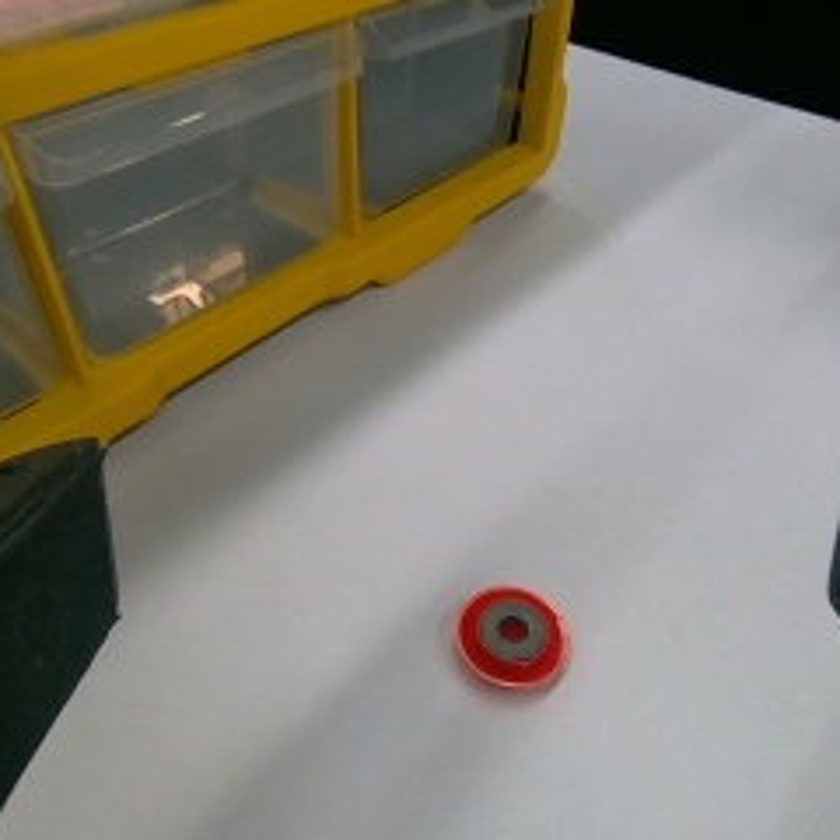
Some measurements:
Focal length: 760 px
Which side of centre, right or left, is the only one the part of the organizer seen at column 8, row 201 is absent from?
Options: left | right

right

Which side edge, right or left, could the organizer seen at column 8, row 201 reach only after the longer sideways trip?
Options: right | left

right

